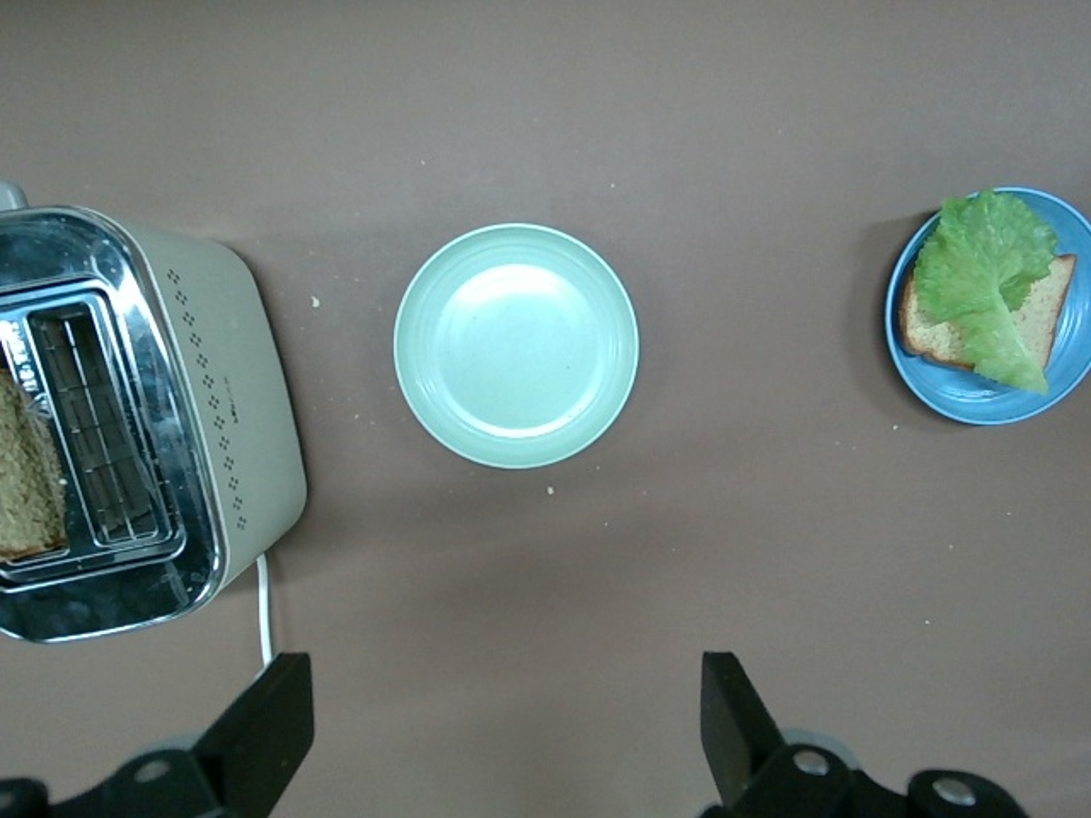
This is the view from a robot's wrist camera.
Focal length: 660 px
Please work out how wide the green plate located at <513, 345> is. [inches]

7.9 in

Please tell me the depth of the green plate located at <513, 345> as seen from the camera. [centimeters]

55.5 cm

